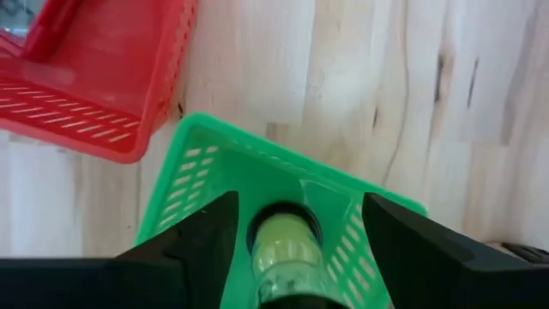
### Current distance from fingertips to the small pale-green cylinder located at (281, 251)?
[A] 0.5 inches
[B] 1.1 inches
[B]

